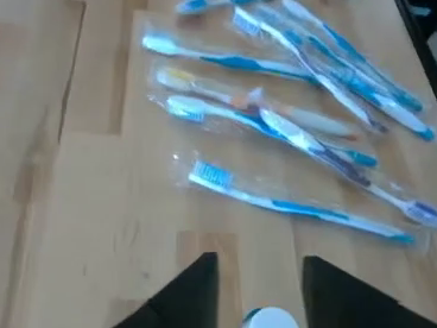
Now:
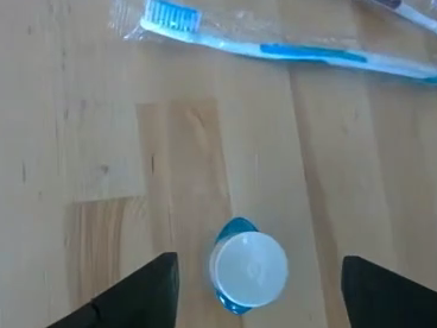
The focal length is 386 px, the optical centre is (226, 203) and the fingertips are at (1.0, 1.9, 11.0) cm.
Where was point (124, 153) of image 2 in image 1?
[163, 265]
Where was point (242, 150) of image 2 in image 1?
[254, 273]
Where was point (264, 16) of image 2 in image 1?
[276, 181]
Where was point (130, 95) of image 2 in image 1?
[173, 224]
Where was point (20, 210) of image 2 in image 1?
[75, 299]
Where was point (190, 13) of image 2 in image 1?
[225, 173]
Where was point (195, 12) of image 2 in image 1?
[229, 173]
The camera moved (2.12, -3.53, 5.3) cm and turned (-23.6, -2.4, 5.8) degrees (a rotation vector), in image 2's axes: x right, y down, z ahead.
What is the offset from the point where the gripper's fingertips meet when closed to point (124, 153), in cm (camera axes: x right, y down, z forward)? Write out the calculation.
Same point in image 1: (163, 265)
Lens distortion: small
Corrected for the turn = (163, 265) rotated by (23.6, 2.4, -5.8) degrees = (177, 109)
Shift in x = 177 − 124 = 53 px
Pixels from centre = 177 − 226 = -49 px
Depth = (focal length × move right − pixels from centre × move ahead) / shift = (386 × 2.12 − (-49) × 5.3) / 53 = (818.32 − (-259.7)) / 53 = 1078.02 / 53 = 20.3 cm
Right of the camera = (x − centre x) × depth / focal length = (124 − 226) × 20.3 / 386 = -5.4 cm
Down from the camera = (y − centre y) × depth / focal length = (153 − 203) × 20.3 / 386 = -2.6 cm
Offset = (right, down, depth) − fingertips = (-5.4, -2.6, 20.3) − (1.0, 1.9, 11.0) = (-6.4, -4.5, 9.3) cm
Between the fingers? no
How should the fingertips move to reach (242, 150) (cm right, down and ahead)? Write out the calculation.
Same point in image 1: (254, 273)
Lens distortion: small
Corrected for the turn = (254, 273) rotated by (23.6, 2.4, -5.8) degrees = (270, 108)
Shift in y = 108 − 150 = -42 px
Pixels from centre = 108 − 203 = -95 px
Depth = (focal length × move down − pixels from centre × move ahead) / shift = (386 × (-3.53) − (-95) × 5.3) / (-42) = (-1362.58 − (-503.5)) / (-42) = -859.08 / (-42) = 20.5 cm
Right of the camera = (x − centre x) × depth / focal length = (242 − 226) × 20.5 / 386 = 0.8 cm
Down from the camera = (y − centre y) × depth / focal length = (150 − 203) × 20.5 / 386 = -2.8 cm
Offset = (right, down, depth) − fingertips = (0.8, -2.8, 20.5) − (1.0, 1.9, 11.0) = (-0.2, -4.7, 9.5) cm
Between the fingers? no
